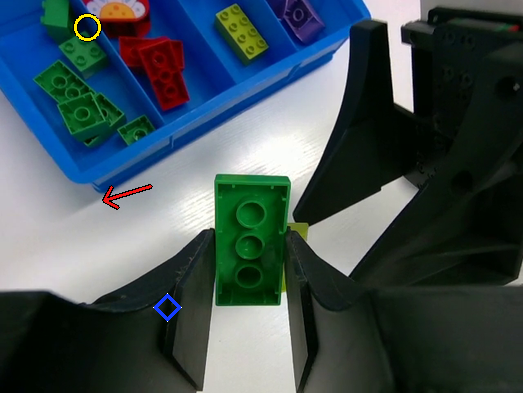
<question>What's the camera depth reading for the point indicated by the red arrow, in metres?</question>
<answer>about 0.323 m</answer>
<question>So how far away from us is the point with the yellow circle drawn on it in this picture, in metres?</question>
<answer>about 0.321 m</answer>
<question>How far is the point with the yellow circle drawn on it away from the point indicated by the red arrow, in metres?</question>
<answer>about 0.175 m</answer>
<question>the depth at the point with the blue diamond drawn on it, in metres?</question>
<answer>about 0.073 m</answer>
